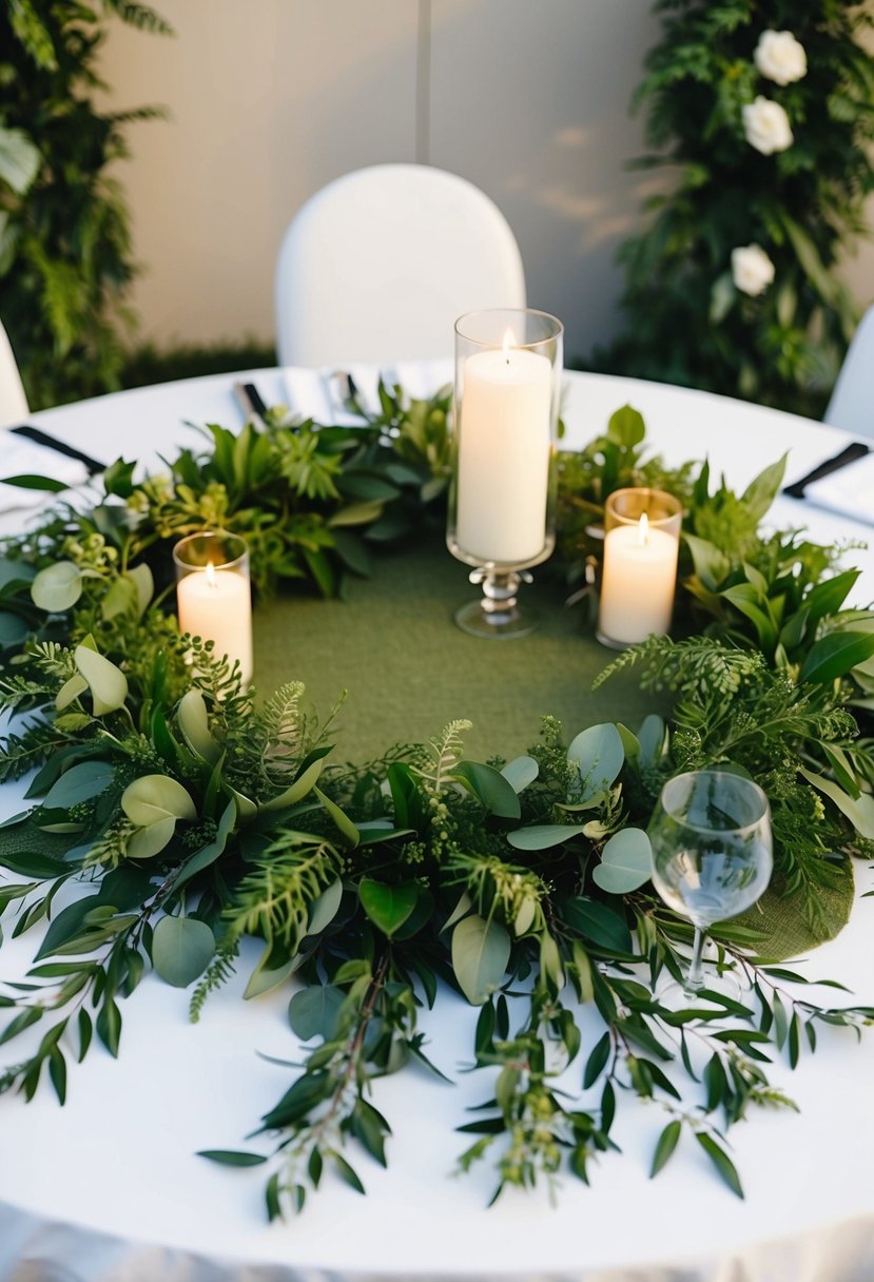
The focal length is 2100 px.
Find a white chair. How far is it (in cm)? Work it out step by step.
Location: (391, 267)
Edges: (278, 310), (506, 224)
Size in pixels = sqrt((506 - 278)**2 + (310 - 224)**2) = 244 px
Actual size ~ 40.0 cm
Depth = focal length * actual size / size in pixels = 2100 * 40.0 / 244 = 344.3 cm
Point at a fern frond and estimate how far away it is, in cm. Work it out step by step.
Location: (284, 890)
Edges: (235, 941), (322, 840)
Size in pixels = sqrt((322 - 235)**2 + (941 - 840)**2) = 133 px
Actual size ~ 12.3 cm
Depth = focal length * actual size / size in pixels = 2100 * 12.3 / 133 = 194.2 cm
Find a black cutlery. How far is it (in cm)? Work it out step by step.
Location: (59, 447)
Edges: (11, 427), (105, 469)
Size in pixels = sqrt((105 - 11)**2 + (469 - 427)**2) = 103 px
Actual size ~ 13.9 cm
Depth = focal length * actual size / size in pixels = 2100 * 13.9 / 103 = 283.4 cm
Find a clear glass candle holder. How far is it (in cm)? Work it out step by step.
Location: (503, 459)
Edges: (494, 636), (510, 310)
Size in pixels = sqrt((510 - 494)**2 + (636 - 310)**2) = 326 px
Actual size ~ 37.8 cm
Depth = focal length * actual size / size in pixels = 2100 * 37.8 / 326 = 243.5 cm
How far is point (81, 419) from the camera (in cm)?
293.8
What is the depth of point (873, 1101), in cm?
187.6
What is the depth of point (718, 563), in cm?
239.4
